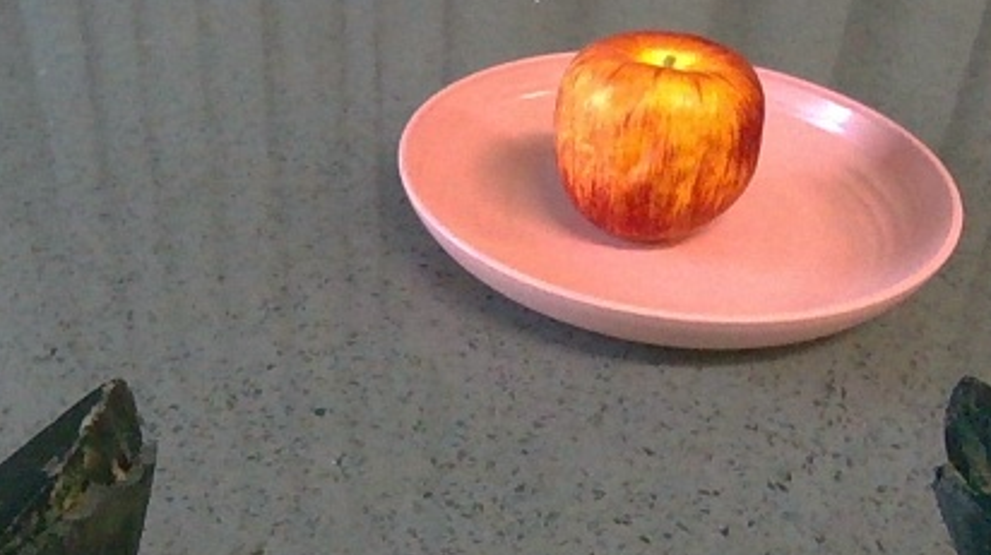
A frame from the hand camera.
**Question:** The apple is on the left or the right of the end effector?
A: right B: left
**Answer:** A

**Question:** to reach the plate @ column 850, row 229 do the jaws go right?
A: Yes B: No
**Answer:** A

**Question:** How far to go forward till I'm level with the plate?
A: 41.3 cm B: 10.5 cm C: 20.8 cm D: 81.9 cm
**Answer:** C

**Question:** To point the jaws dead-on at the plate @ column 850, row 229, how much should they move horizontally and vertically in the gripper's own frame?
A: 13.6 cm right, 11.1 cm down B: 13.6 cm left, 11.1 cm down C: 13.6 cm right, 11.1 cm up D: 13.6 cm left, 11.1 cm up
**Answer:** A

